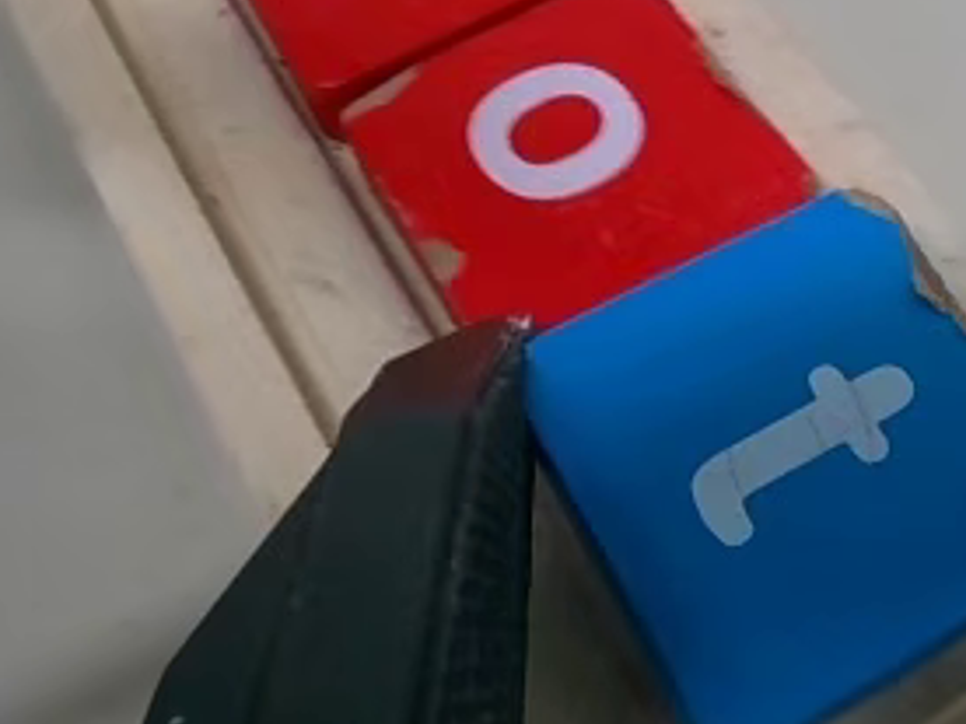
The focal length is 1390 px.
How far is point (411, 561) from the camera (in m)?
0.07
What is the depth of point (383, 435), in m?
0.09
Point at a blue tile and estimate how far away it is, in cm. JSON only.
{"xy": [810, 484], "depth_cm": 9.5}
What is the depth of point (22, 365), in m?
0.12
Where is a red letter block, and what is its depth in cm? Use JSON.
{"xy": [561, 155], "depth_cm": 11.7}
